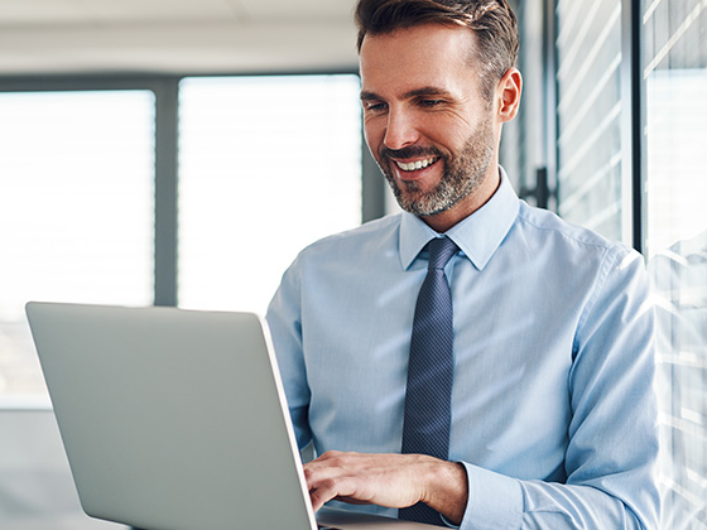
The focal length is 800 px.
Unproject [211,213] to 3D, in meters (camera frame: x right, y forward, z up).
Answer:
(-0.62, 3.46, 0.22)

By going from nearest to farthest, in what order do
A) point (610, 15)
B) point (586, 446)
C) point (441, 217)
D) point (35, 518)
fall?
point (586, 446), point (441, 217), point (610, 15), point (35, 518)

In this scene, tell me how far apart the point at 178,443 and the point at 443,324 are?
395 mm

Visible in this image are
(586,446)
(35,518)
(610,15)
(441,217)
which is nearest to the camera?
(586,446)

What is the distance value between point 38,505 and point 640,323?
297cm

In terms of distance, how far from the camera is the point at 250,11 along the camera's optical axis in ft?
9.83

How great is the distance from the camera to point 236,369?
0.64 m

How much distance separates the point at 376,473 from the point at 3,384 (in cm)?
316

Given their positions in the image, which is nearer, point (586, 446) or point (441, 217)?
point (586, 446)

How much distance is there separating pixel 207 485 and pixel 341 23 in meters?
2.65

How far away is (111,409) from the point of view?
0.75m

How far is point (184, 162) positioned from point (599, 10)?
7.74ft

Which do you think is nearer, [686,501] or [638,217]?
[686,501]

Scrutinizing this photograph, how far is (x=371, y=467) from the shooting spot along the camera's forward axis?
29.6 inches

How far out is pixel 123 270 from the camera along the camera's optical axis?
345 cm

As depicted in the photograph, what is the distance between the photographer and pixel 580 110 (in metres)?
1.61

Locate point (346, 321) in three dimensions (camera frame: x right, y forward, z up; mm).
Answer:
(-9, 1048, -73)

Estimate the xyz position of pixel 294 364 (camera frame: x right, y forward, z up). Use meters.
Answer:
(-0.08, 1.11, -0.14)

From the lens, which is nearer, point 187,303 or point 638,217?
point 638,217

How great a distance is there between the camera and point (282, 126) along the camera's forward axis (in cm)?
347

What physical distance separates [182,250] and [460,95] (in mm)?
2613

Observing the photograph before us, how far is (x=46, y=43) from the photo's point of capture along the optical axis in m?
3.13

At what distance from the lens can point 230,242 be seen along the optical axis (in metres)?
3.45
